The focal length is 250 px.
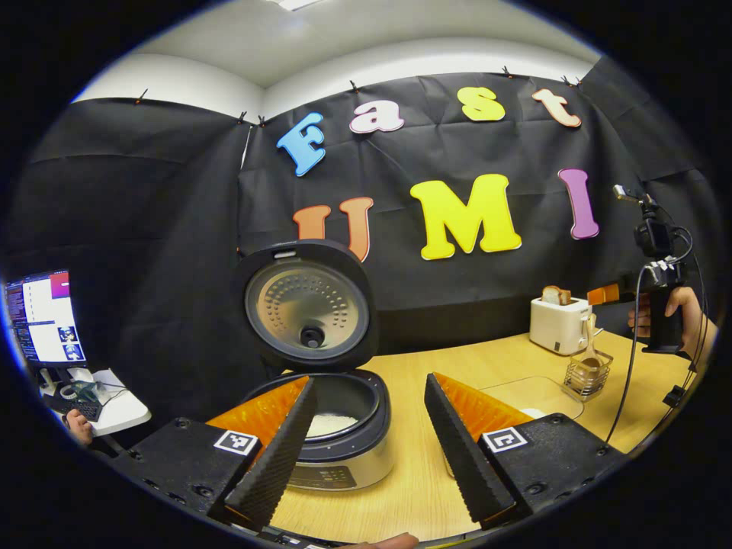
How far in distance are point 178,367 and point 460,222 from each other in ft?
3.690

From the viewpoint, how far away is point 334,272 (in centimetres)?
31.0

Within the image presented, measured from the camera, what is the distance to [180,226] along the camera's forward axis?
2.306 feet

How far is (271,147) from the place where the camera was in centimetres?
95.4

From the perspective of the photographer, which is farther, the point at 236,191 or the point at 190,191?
the point at 236,191

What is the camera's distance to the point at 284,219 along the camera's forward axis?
2.990 feet

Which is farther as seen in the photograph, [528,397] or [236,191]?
[236,191]

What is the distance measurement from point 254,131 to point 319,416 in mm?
1401

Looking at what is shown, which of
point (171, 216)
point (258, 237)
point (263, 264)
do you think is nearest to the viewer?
point (263, 264)

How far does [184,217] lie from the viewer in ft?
2.360

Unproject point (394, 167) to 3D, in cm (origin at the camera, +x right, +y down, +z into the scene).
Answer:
(9.8, -43.0, 77.7)

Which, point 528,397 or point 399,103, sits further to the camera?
point 399,103

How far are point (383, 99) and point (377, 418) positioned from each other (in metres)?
1.171

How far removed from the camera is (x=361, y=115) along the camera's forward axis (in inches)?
31.84

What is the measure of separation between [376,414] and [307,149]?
1.067 m

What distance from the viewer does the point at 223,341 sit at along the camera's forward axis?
78.5 centimetres

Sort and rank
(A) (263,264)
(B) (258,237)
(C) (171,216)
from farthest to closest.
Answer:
(B) (258,237) → (C) (171,216) → (A) (263,264)

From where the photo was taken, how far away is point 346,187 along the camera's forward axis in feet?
2.784

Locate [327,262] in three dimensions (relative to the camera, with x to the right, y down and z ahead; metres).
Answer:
(-0.048, -0.017, 0.300)

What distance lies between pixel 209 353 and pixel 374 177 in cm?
96.1

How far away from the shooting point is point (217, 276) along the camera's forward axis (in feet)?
2.697

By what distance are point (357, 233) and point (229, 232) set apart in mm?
550

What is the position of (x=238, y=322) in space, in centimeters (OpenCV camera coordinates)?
(-51.3, 21.8, 86.0)
